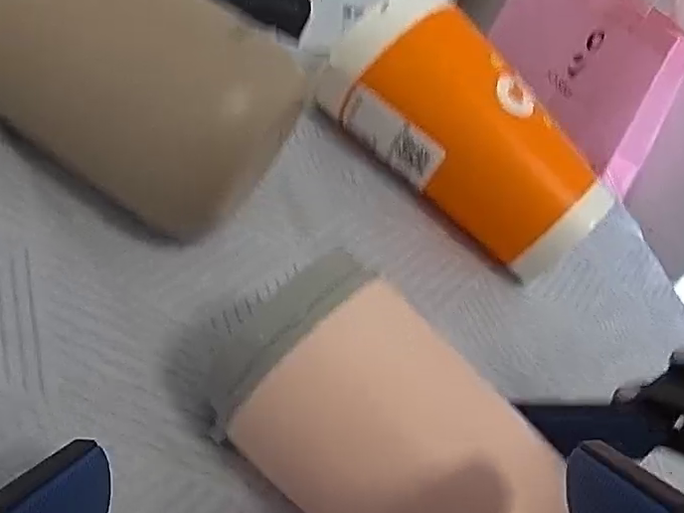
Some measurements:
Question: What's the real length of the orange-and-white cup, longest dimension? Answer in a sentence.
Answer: Along its longest axis, the orange-and-white cup measures 5.3 in.

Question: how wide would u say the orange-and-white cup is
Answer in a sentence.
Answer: A gripper closing on the orange-and-white cup needs an opening of about 2.7 in.

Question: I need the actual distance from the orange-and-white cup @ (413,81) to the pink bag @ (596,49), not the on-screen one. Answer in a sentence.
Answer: The vector from the orange-and-white cup @ (413,81) to the pink bag @ (596,49) has a length of 29.2 in.

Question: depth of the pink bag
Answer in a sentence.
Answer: Measured from the camera, the pink bag is 36.9 in away.

